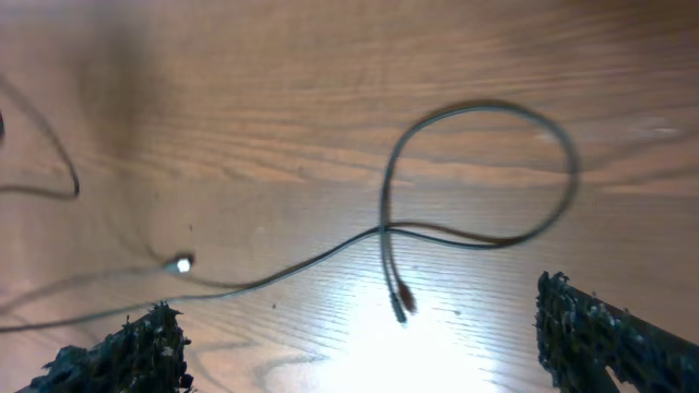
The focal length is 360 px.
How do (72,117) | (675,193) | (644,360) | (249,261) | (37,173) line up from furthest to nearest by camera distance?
(37,173) → (72,117) → (249,261) → (675,193) → (644,360)

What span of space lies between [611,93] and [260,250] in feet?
1.11

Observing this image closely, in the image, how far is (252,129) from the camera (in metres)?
0.37

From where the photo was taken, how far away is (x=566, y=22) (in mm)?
264

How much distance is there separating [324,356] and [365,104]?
0.25 meters

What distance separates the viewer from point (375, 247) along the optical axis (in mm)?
333

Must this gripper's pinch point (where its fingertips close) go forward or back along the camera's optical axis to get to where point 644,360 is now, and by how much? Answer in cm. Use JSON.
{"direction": "back", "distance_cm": 3.4}

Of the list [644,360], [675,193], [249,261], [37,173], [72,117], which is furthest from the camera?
[37,173]

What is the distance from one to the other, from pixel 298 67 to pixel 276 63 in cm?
2.5

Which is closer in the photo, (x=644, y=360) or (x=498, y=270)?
(x=644, y=360)

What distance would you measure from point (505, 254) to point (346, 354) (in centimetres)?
18.1

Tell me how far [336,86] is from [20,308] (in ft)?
2.04

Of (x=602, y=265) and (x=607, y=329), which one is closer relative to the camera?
(x=607, y=329)

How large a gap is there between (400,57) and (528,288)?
223mm

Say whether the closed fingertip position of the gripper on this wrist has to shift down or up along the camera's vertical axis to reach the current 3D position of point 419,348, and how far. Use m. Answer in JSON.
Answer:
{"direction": "down", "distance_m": 0.107}

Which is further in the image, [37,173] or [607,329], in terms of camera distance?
[37,173]

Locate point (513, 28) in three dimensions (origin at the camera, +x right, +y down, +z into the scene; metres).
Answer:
(0.132, -0.131, 0.277)

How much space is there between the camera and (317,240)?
354mm

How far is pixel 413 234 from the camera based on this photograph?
319 millimetres

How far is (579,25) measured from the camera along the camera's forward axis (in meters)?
0.26

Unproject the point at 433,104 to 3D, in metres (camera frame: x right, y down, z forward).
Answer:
(0.075, -0.078, 0.304)

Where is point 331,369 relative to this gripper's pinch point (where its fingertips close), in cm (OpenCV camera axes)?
(-1.5, 14.3, 26.5)

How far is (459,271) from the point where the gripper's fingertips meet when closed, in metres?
0.23

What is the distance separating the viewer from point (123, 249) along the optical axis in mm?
458

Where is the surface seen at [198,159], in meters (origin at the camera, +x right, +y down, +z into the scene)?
(-0.168, -0.040, 0.401)

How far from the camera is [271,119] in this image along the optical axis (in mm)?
363

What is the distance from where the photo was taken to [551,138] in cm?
27.4
